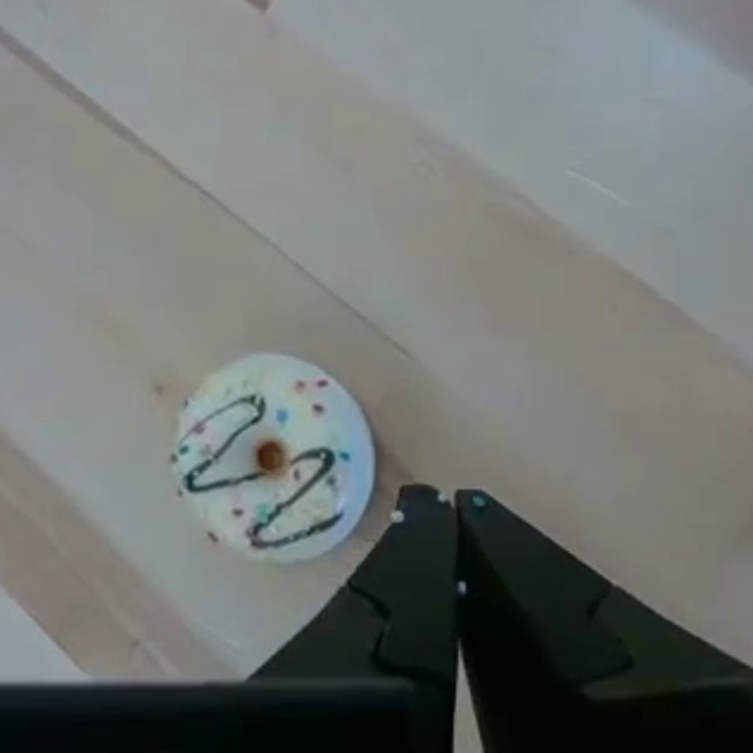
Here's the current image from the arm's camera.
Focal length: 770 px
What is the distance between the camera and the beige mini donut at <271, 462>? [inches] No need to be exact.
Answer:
about 7 inches
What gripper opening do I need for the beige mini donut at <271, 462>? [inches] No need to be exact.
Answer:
about 2 inches
